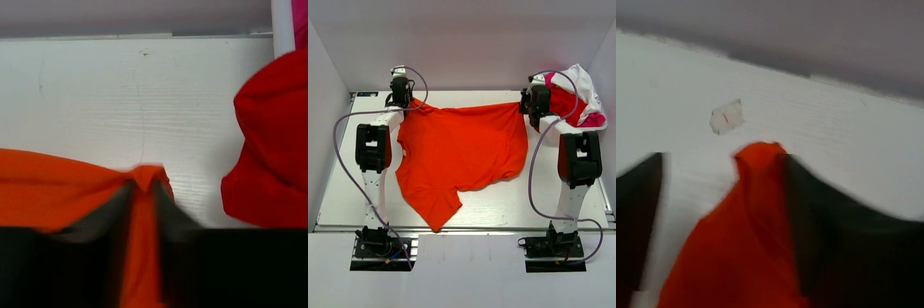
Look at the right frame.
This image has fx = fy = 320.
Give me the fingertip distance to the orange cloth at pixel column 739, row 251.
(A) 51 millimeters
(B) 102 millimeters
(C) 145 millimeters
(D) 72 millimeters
(D) 72 millimeters

